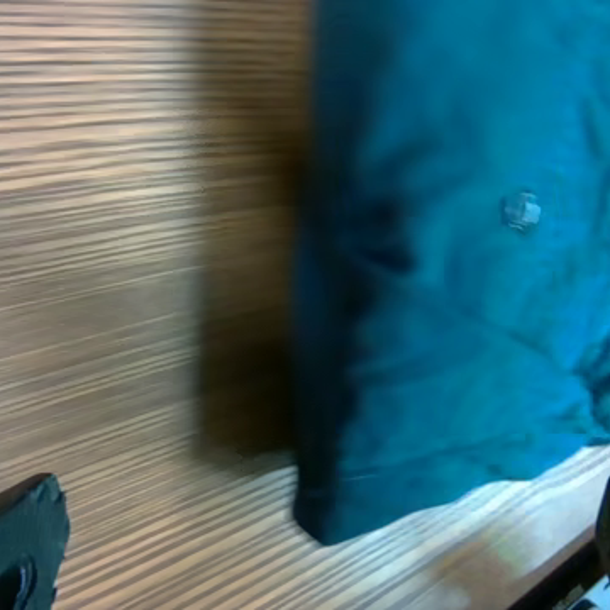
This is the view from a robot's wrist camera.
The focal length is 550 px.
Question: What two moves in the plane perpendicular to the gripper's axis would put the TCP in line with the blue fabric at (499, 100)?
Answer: In the gripper frame, pointing the fingers straight at the blue fabric at (499, 100) calls for a shift of 5.2 cm to the right and 5.4 cm up.

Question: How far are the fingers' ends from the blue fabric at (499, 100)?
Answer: The straight-line distance between the gripper tips and the blue fabric at (499, 100) is 13.6 cm.

